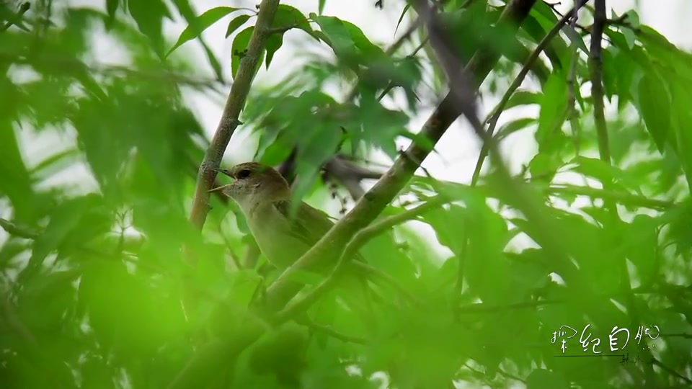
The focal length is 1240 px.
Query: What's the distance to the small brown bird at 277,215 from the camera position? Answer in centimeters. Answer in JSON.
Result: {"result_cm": 68.3}
